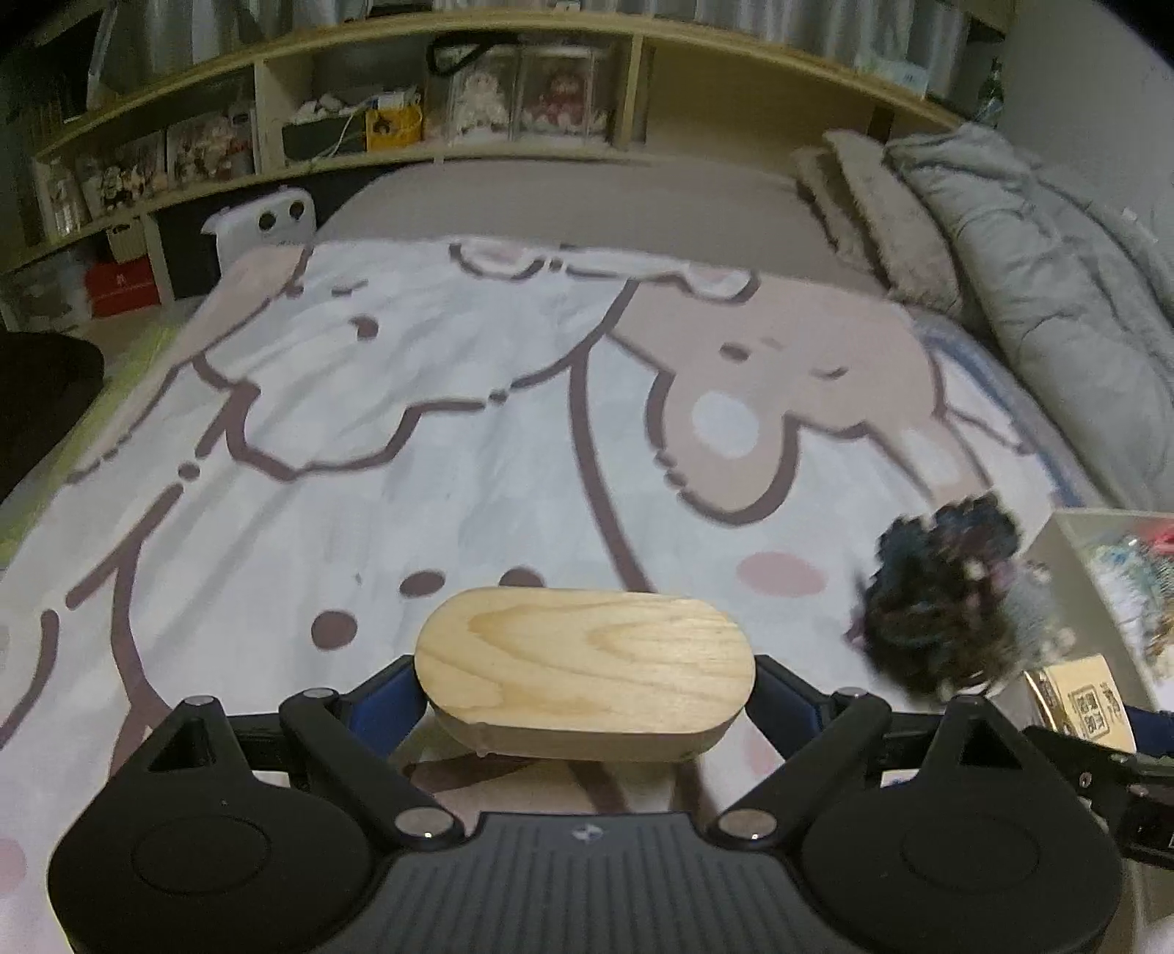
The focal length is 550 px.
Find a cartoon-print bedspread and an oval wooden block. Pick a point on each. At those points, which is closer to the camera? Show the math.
Cartoon-print bedspread: pixel (412, 441), depth: about 28.6 cm
Oval wooden block: pixel (584, 661), depth: about 13.1 cm
Compare the depths: 13.1 < 28.6
Closer: oval wooden block
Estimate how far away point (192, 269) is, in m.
0.878
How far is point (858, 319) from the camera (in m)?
0.460
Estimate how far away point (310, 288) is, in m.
0.390
